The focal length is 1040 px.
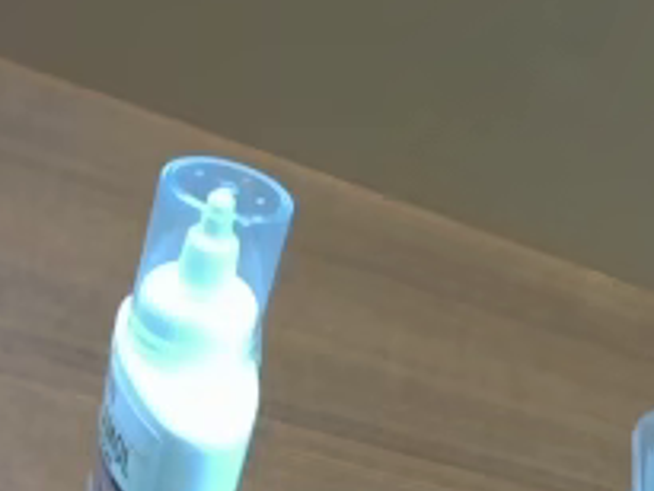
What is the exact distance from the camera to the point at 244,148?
2.032 feet

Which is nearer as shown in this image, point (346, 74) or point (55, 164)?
point (55, 164)

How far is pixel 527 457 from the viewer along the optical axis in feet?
1.412

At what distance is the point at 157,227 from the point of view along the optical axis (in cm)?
25.7

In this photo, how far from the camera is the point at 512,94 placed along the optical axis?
1.900ft

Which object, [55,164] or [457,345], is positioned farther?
[55,164]

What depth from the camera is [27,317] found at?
1.411ft

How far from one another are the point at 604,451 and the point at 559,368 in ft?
0.214

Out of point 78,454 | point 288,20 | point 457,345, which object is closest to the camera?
point 78,454

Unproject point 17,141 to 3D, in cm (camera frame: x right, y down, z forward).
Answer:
(-14.1, -4.7, 55.4)

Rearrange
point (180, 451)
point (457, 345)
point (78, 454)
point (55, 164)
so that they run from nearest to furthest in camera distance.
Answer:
point (180, 451) < point (78, 454) < point (457, 345) < point (55, 164)

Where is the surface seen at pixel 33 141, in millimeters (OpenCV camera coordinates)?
(-136, -48, 559)

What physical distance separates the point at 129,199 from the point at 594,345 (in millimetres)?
241

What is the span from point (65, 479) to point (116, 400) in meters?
0.112

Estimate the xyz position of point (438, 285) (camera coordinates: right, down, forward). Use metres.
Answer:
(0.058, 0.020, 0.544)

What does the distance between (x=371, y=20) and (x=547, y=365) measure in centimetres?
20.9

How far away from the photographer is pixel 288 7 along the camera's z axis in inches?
23.07

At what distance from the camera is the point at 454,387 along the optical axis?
46.5 cm

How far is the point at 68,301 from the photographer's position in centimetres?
44.5

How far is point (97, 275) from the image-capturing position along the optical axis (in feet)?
1.533

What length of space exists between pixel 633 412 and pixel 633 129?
17.3 centimetres

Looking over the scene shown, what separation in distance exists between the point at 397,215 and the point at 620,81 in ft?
0.479

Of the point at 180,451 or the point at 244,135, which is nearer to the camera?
the point at 180,451
